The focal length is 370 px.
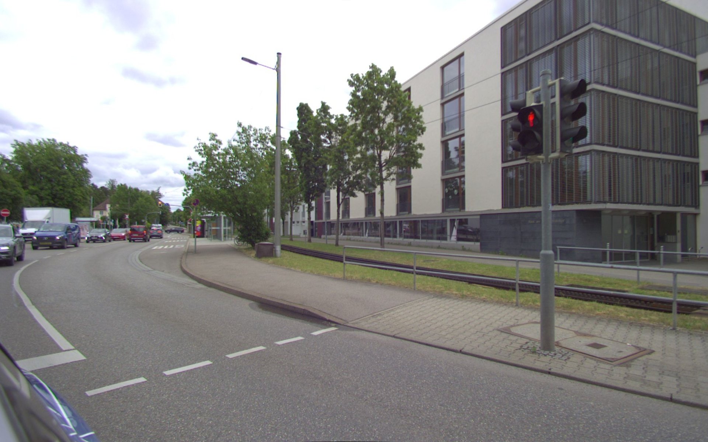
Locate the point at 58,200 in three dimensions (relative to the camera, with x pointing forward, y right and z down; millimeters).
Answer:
(65973, -51976, -3302)

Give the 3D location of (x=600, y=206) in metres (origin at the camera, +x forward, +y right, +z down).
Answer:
(14.99, 10.27, -0.51)

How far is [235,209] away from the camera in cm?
2056

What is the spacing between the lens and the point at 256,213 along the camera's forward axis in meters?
20.7

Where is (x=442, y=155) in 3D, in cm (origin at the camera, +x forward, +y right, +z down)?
(2688, 688, -458)

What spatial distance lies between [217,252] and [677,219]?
943 inches

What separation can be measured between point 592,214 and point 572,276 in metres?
6.72

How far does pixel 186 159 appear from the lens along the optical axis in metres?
20.0

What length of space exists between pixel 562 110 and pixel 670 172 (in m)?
20.5

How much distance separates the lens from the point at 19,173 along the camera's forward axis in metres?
64.6

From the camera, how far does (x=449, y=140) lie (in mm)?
26134

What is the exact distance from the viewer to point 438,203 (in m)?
27.1

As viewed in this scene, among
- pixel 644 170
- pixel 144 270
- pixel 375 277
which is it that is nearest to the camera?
pixel 375 277

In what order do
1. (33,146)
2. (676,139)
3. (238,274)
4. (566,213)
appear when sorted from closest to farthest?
(238,274) → (566,213) → (676,139) → (33,146)

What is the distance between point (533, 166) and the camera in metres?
19.7

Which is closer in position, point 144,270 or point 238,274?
point 238,274

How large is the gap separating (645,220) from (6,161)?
3580 inches

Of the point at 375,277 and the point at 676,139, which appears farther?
the point at 676,139

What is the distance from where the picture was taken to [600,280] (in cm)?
1060

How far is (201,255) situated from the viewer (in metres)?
19.6

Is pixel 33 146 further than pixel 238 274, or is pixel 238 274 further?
pixel 33 146

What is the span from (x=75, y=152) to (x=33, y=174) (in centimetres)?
836

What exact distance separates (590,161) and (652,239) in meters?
5.54
